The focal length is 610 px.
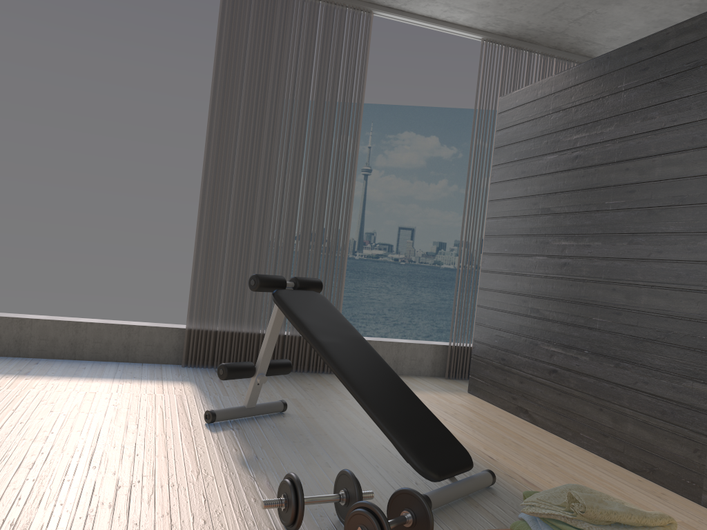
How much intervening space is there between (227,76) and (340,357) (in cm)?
251

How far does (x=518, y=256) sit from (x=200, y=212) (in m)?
2.17

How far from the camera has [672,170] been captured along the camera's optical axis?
285 cm

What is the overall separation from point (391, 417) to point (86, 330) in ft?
8.51

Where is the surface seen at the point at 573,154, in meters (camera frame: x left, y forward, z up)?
(-1.28, 3.55, 0.64)

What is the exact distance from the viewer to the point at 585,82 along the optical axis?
11.5 ft

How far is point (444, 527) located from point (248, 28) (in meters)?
3.57

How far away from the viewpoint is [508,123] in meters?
4.25

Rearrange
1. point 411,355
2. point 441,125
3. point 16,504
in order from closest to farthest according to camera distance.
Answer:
1. point 16,504
2. point 411,355
3. point 441,125

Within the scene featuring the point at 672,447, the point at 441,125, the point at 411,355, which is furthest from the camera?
the point at 441,125

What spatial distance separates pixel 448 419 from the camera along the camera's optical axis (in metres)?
3.55

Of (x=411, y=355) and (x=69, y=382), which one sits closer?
(x=69, y=382)

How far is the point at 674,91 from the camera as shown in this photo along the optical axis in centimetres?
288

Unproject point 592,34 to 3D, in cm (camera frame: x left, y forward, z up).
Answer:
(-182, 466, 175)

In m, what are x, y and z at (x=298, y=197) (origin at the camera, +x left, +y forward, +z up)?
(0.40, 4.48, 0.50)

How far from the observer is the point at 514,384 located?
3876mm

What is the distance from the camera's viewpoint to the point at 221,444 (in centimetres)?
267

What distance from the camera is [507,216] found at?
4.16m

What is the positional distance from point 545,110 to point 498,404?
1.92 metres

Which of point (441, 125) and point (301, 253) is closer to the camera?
point (301, 253)

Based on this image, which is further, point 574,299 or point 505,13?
point 505,13

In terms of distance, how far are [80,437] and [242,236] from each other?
2054 millimetres

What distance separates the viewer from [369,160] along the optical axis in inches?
1353
